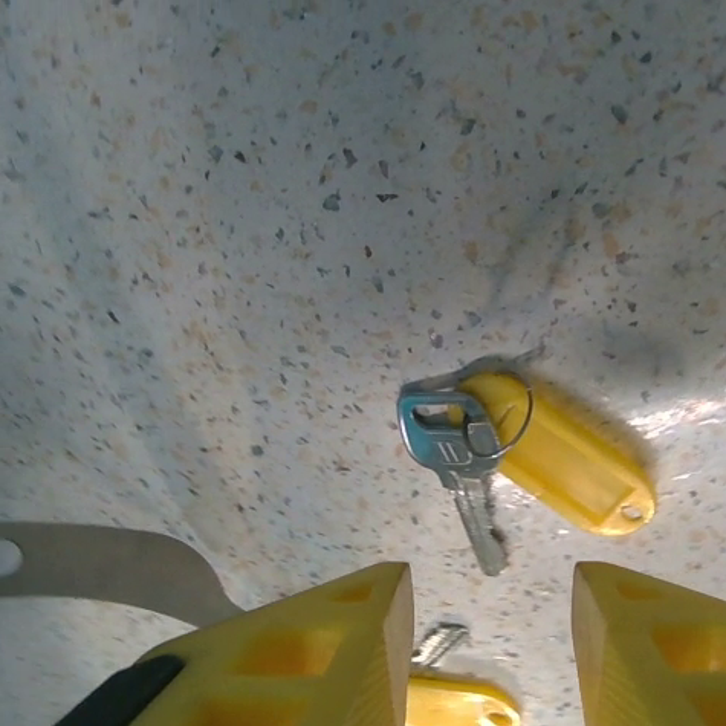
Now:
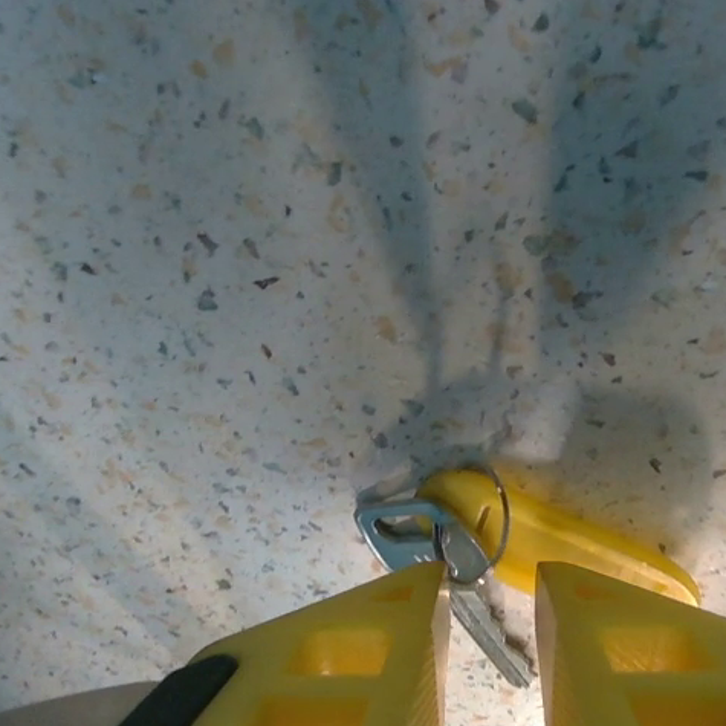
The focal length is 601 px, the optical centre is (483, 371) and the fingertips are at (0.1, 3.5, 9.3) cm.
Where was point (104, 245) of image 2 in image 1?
[262, 140]
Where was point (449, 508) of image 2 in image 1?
[480, 403]
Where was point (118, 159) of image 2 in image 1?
[300, 78]
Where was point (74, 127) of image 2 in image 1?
[273, 46]
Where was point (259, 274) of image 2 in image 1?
[382, 189]
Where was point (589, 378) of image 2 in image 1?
[613, 318]
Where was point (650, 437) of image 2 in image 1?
[646, 373]
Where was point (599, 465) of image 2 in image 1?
[603, 389]
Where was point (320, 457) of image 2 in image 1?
[382, 348]
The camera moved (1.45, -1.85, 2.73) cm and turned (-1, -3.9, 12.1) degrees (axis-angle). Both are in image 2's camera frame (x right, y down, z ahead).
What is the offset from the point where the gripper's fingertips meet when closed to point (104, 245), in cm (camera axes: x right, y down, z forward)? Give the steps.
Match in image 1: (262, 140)
Lens distortion: small
Without the rotation = (262, 140) rotated by (1, 3.9, -12.1) degrees = (263, 180)
Shift in x = 263 - 104 = 159 px
Pixels from centre = 263 - 483 = -220 px
Depth = (focal length * move right - pixels from centre * move ahead) / shift = (601 * 1.45 - (-220) * 2.73) / 159 = (871.45 - (-600.6)) / 159 = 1472.05 / 159 = 9.3 cm
Right of the camera = (x - centre x) * depth / focal length = (104 - 483) * 9.3 / 601 = -5.9 cm
Down from the camera = (y - centre y) * depth / focal length = (245 - 371) * 9.3 / 601 = -1.9 cm
Offset = (right, down, depth) - fingertips = (-5.9, -1.9, 9.3) - (0.1, 3.5, 9.3) = (-6.0, -5.4, 0.0) cm
Between the fingers? no
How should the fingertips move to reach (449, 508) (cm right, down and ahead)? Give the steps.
Match in image 1: (480, 403)
Lens distortion: small
Without the rotation = (480, 403) rotated by (1, 3.9, -12.1) degrees = (526, 388)
Shift in y = 388 - 508 = -120 px
Pixels from centre = 388 - 371 = 17 px
Depth = (focal length * move down - pixels from centre * move ahead) / shift = (601 * (-1.85) - 17 * 2.73) / (-120) = (-1111.85 - 46.41) / (-120) = -1158.26 / (-120) = 9.7 cm
Right of the camera = (x - centre x) * depth / focal length = (449 - 483) * 9.7 / 601 = -0.5 cm
Down from the camera = (y - centre y) * depth / focal length = (508 - 371) * 9.7 / 601 = 2.2 cm
Offset = (right, down, depth) - fingertips = (-0.5, 2.2, 9.7) - (0.1, 3.5, 9.3) = (-0.6, -1.3, 0.4) cm
Between the fingers? maybe
